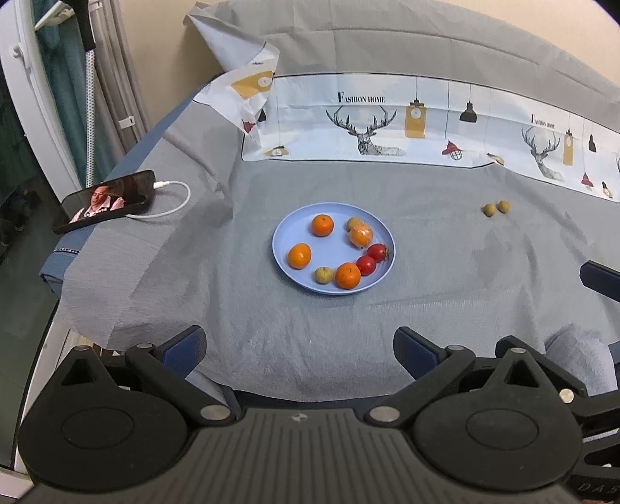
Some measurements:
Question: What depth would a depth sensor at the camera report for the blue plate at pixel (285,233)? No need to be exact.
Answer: 46 centimeters.

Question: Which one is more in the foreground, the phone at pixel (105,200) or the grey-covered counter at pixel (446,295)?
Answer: The phone.

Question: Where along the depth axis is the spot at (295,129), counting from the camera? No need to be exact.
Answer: 71 centimeters.

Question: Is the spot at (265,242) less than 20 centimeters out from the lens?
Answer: No.

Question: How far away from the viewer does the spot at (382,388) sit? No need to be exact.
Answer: 32 centimeters.

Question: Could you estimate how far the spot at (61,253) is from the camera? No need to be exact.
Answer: 25 centimeters.

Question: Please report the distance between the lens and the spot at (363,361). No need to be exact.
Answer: 34 centimeters.

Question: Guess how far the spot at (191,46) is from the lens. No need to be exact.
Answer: 68 centimeters.

